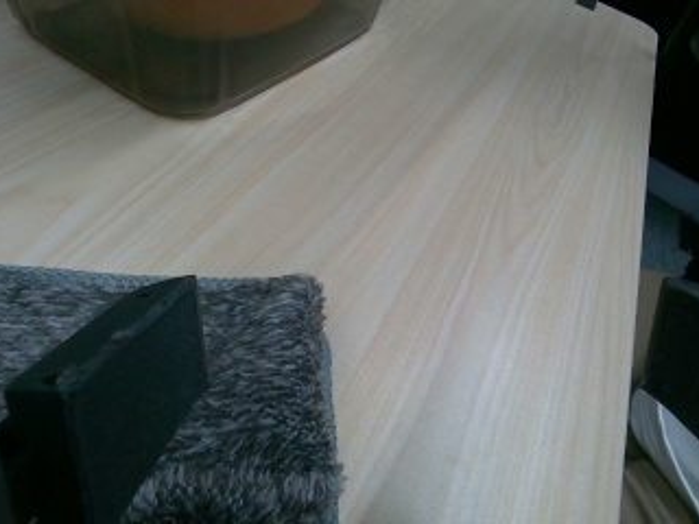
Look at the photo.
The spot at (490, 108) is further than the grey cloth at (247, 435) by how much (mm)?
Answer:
185
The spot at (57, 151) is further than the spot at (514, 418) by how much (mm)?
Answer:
38
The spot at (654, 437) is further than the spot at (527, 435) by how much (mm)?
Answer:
99
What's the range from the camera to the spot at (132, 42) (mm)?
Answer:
218
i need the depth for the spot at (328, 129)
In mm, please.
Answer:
259
